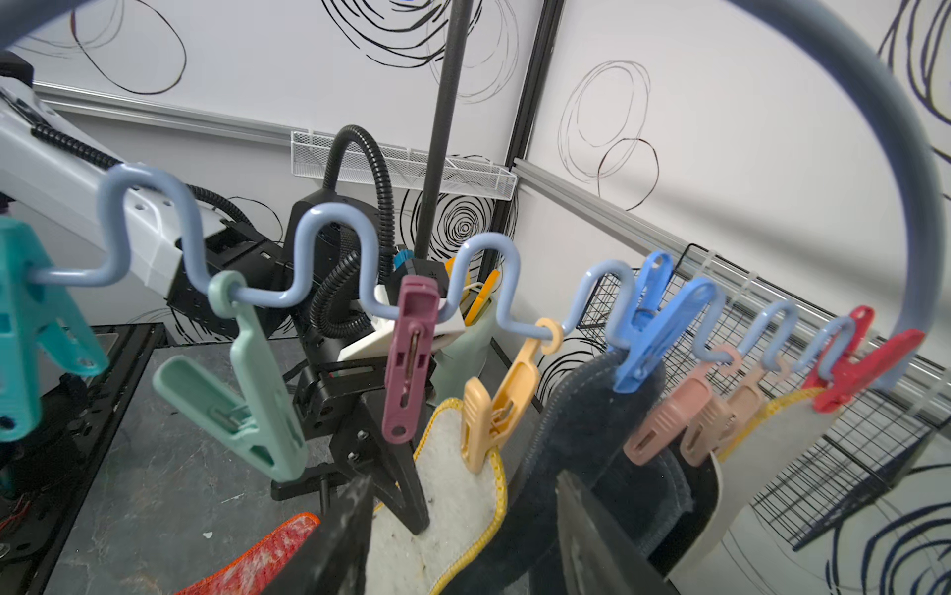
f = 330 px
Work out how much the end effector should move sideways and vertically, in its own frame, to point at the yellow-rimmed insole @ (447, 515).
Left: 0.011 m and down: 0.088 m.
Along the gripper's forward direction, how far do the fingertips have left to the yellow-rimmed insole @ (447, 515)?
About 0.047 m.
